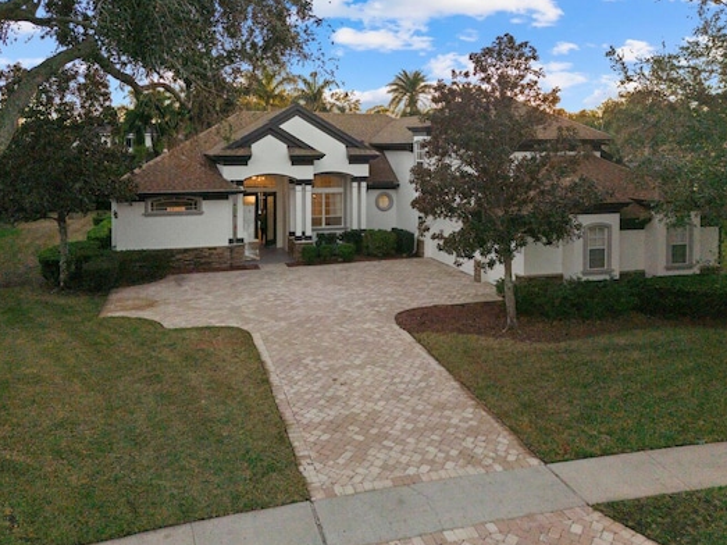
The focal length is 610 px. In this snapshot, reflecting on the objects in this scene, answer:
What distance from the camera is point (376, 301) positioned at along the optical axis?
18.0 meters

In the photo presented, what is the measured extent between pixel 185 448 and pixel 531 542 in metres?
4.77

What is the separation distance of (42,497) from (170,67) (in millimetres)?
6074

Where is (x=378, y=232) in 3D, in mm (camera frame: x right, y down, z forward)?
(657, -1704, 26238)

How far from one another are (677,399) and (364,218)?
18.2 metres

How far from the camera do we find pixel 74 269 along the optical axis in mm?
19903

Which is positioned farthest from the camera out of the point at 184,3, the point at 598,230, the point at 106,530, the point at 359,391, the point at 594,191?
the point at 598,230

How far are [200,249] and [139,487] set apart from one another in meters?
16.6

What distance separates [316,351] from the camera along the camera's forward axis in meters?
13.2

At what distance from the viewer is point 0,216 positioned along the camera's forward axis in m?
18.4

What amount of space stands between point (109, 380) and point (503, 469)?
23.8 feet

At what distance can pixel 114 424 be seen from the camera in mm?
9353

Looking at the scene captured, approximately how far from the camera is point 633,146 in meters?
13.5

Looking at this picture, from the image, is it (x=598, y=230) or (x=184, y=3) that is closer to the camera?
(x=184, y=3)

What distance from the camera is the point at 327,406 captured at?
33.8 feet

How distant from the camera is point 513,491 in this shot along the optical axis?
7.70 metres

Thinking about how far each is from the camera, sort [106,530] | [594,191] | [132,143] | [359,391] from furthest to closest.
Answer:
[132,143] > [594,191] > [359,391] > [106,530]

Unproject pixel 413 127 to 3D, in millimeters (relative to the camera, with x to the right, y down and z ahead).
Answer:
(2089, -6063, 25453)

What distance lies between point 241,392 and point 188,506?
3.58 m

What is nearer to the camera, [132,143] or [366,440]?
[366,440]

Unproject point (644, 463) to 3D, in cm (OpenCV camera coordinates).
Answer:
(381, 259, 836)

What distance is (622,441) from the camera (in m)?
8.96

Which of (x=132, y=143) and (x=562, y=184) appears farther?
(x=132, y=143)
